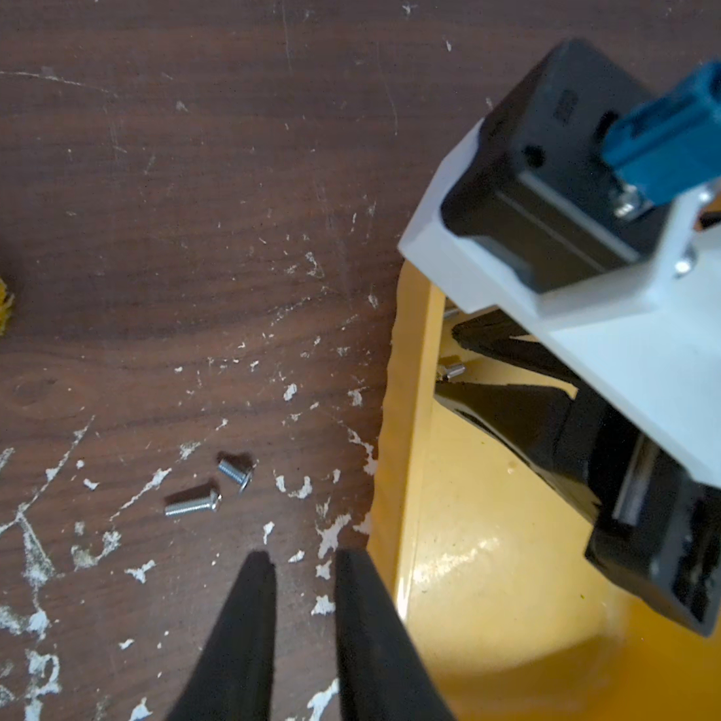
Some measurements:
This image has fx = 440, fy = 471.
The lateral offset of the screw at pixel (196, 504) from the gripper fingertips is 4.5 centimetres to the left.
